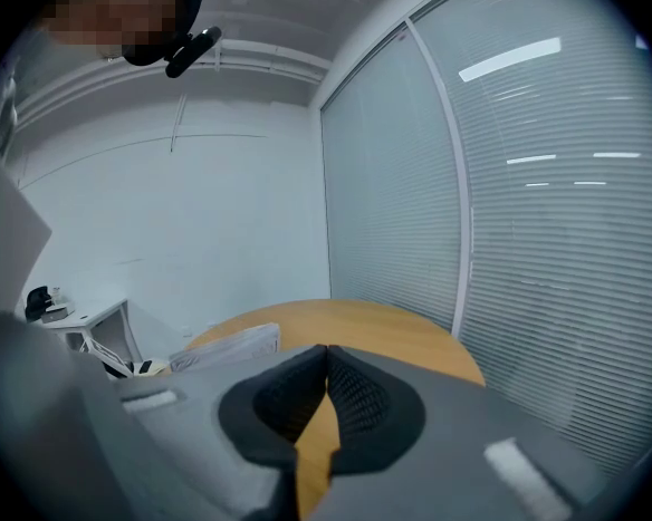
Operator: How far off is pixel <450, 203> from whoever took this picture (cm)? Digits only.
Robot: 57.4
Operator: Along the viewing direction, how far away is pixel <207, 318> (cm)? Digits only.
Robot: 133.0
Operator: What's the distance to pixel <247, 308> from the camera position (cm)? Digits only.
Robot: 148.4
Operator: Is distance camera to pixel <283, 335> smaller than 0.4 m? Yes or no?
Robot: no
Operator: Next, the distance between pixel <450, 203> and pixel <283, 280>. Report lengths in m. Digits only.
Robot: 1.447
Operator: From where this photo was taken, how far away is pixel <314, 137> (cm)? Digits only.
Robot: 151.5
